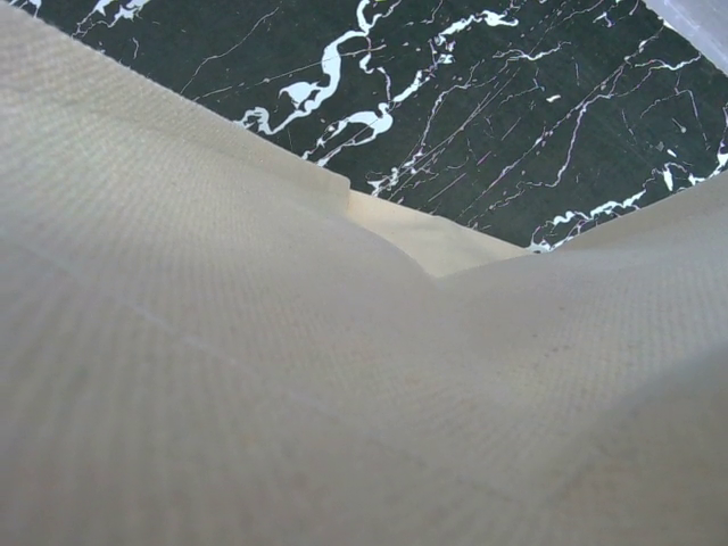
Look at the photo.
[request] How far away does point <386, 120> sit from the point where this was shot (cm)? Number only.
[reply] 26.8
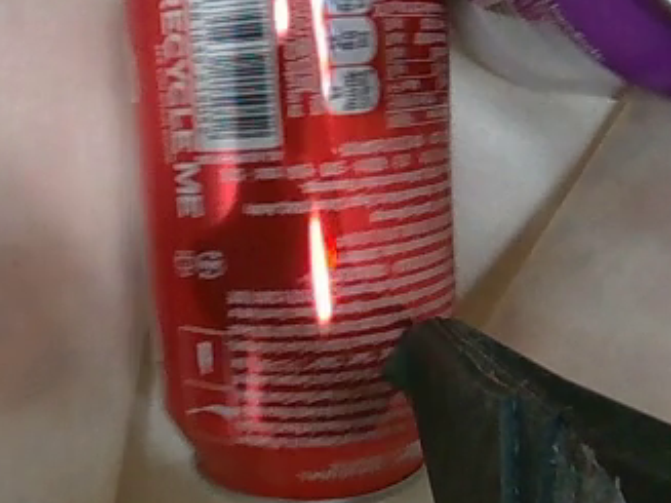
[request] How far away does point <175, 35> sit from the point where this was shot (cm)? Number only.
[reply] 14.1
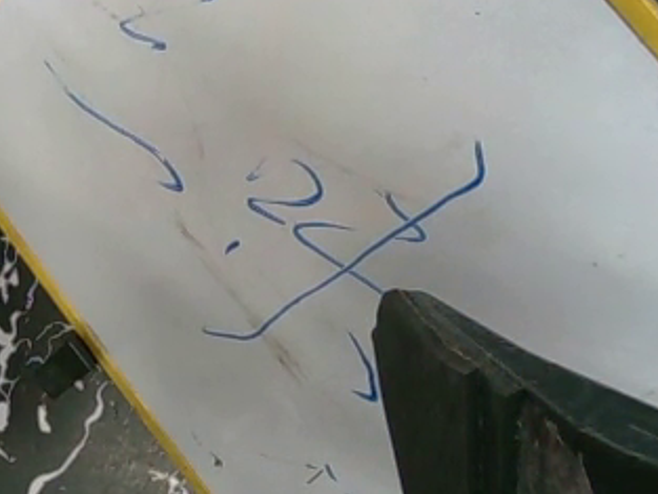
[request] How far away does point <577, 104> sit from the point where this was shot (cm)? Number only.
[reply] 18.2
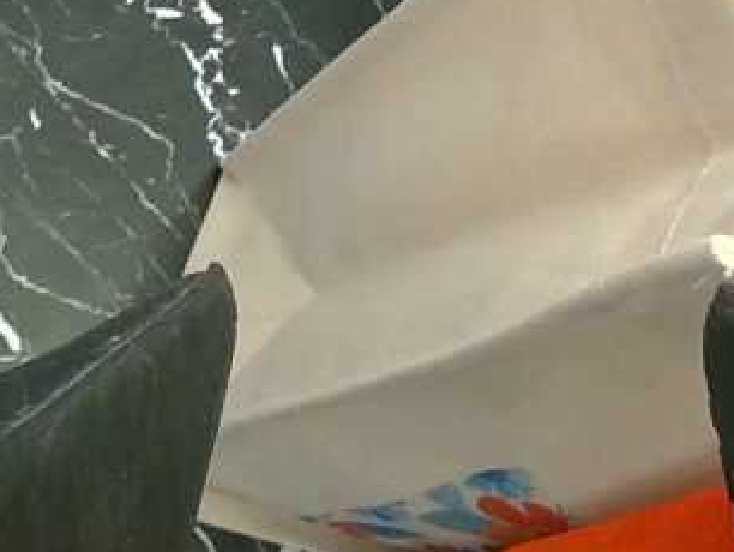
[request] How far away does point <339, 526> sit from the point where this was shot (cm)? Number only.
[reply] 35.0
